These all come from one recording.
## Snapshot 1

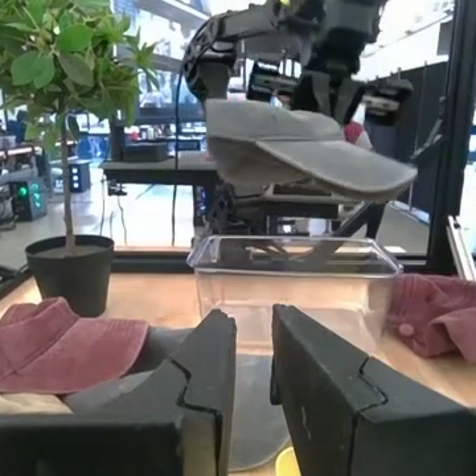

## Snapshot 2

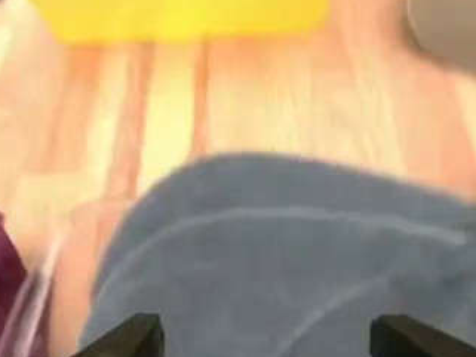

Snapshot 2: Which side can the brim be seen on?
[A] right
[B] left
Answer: [A]
